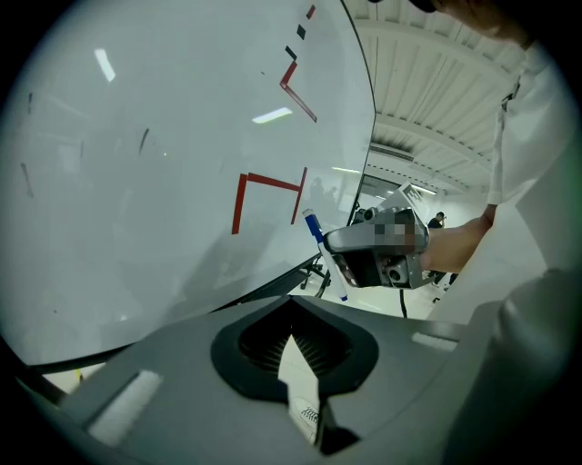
When you look at this photo, can you tell me which of the two, point (223, 235) or point (311, 130), is positioned farther away from the camera that took it? point (311, 130)
Of point (412, 274) and point (235, 262), which sits deeper in the scene? point (235, 262)
how far point (223, 235) from point (180, 298)
Give it in millimetres. Digits only. 101
For point (230, 281) and point (180, 298), whose distance to the camera is larger? point (230, 281)
What's the range from the camera to point (264, 227)? Give it in millimetres. Digits only. 228
